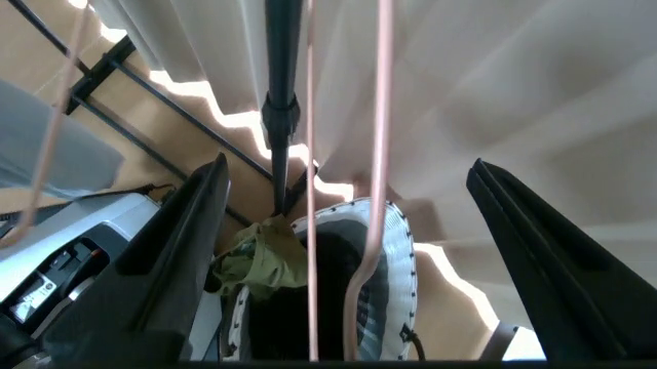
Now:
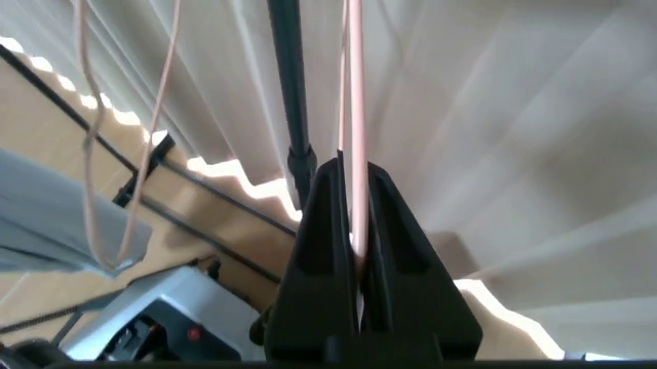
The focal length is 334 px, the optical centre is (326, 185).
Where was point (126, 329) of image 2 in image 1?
[64, 250]
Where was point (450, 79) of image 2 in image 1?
[484, 39]
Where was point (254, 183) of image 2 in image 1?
[224, 112]
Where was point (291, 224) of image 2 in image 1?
[260, 161]
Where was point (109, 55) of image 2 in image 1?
out of view
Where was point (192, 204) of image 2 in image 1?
[152, 121]
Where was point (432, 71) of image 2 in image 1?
[466, 23]
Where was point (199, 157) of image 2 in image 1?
[164, 71]
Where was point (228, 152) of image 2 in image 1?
[198, 72]
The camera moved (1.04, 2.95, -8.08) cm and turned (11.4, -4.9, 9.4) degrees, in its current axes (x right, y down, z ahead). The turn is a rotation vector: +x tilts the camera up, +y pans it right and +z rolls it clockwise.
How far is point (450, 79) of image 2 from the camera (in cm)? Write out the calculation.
In image 1: (484, 39)
Lens distortion: small
With the camera's turn undone = (484, 39) rotated by (-11.4, 4.9, -9.4) degrees = (487, 84)
Shift in x = 487 − 450 = 37 px
Pixels from centre = 487 − 326 = 161 px
Depth = (focal length × move right − pixels from centre × move ahead) / shift = (334 × 1.04 − 161 × (-8.08)) / 37 = (347.36 − (-1300.88)) / 37 = 1648.24 / 37 = 44.5 cm
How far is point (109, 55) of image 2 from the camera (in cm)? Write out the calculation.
In image 1: out of view, so can't triangulate
Depth ≈ 73.3 cm
